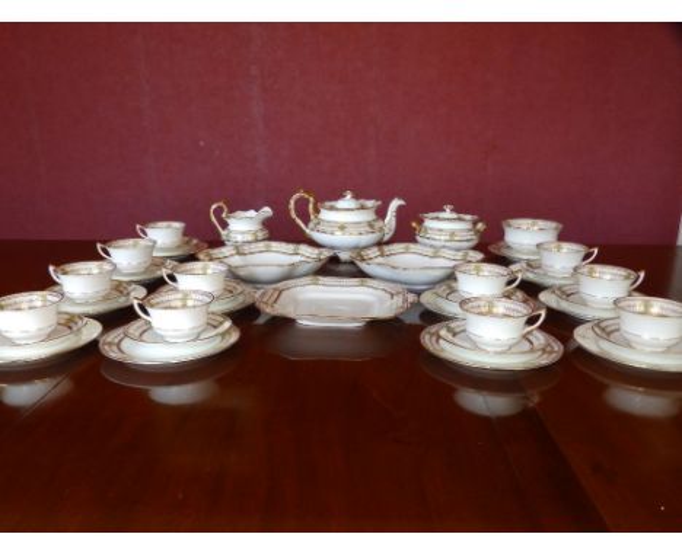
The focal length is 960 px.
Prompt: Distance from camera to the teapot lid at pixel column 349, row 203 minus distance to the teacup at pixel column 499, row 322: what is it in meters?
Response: Roughly 0.55 m farther from the camera.

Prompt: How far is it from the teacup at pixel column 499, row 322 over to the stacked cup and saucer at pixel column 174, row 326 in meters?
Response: That's roughly 0.45 m.

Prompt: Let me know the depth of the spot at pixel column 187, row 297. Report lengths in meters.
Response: The spot at pixel column 187, row 297 sits about 1.39 m away.

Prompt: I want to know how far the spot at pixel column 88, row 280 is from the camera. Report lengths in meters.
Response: Depth: 1.51 m.

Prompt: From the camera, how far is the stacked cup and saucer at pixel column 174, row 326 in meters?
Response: Depth: 1.34 m.

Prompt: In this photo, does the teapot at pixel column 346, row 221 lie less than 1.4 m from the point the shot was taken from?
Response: No.

